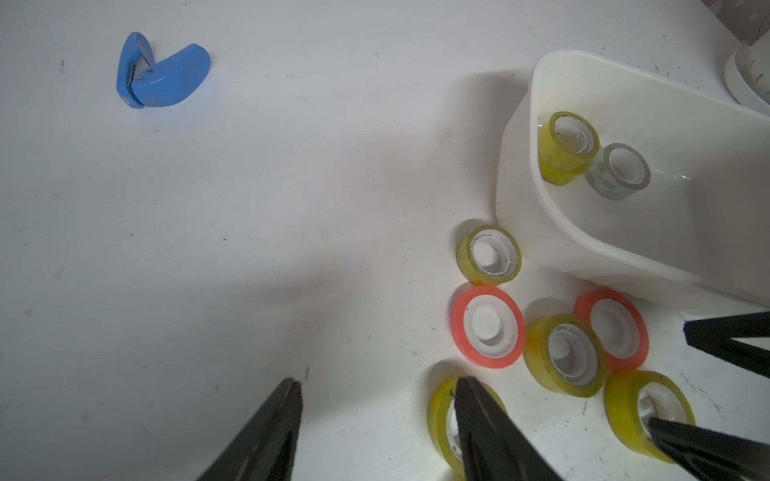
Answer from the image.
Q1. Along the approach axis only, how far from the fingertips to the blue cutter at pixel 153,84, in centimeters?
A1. 16.5 cm

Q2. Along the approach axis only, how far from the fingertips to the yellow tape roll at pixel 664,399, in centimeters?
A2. 5.4 cm

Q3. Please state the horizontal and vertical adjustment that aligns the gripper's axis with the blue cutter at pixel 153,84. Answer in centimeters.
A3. 16.9 cm left and 9.1 cm up

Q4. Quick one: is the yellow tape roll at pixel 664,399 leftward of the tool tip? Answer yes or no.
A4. No

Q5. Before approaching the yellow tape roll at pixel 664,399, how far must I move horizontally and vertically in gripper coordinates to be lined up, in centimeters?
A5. 19.5 cm right and 8.9 cm down

